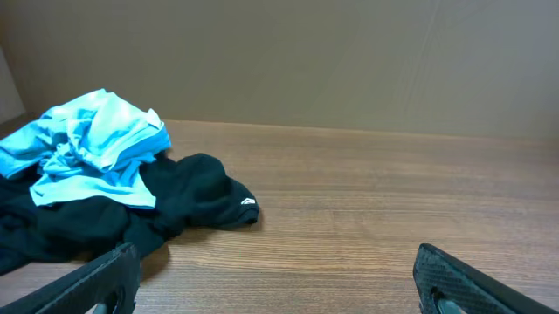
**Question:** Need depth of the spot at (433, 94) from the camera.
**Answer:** approximately 58.4 cm

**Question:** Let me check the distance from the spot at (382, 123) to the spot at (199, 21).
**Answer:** approximately 42.2 cm

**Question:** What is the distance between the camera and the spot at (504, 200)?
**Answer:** approximately 42.8 cm

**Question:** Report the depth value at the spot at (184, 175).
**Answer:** approximately 36.6 cm

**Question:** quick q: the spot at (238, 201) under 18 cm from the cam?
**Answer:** no

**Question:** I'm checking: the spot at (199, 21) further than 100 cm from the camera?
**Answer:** no

